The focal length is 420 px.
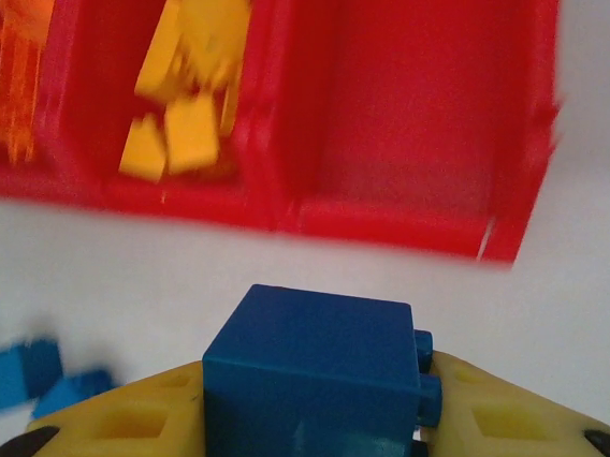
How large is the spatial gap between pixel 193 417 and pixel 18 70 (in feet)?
0.971

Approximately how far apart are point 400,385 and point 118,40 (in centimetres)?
26.0

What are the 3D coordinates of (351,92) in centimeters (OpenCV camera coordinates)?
(2.8, -8.2, 25.6)

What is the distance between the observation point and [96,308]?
11.78 inches

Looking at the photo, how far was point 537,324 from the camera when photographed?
0.217 meters

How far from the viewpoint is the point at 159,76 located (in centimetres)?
26.0

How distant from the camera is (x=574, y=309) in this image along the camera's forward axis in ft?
0.699

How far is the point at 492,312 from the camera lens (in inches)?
8.83

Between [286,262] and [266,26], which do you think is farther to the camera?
[286,262]

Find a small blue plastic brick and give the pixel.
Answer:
(309,388)

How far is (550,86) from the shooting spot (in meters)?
0.155

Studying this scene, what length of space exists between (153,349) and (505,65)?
27.7 centimetres

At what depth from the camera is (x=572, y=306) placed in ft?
0.700

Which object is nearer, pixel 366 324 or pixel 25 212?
pixel 366 324

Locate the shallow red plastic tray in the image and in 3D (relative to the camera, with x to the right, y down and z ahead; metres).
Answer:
[400, 232], at (0.046, 0.002, 0.204)

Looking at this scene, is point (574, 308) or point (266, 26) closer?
point (266, 26)

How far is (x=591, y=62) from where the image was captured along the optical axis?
0.727 ft

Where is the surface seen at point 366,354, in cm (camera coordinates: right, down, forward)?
(1.2, 2.4, 7.9)

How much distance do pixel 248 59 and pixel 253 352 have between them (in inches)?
6.04
